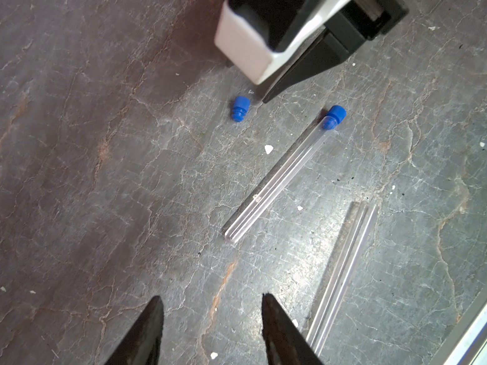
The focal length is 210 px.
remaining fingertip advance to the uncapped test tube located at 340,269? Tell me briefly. Looks like 3.4 inches.
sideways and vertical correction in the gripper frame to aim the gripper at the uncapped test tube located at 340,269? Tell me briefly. Move 4.8 inches right and 2.8 inches down.
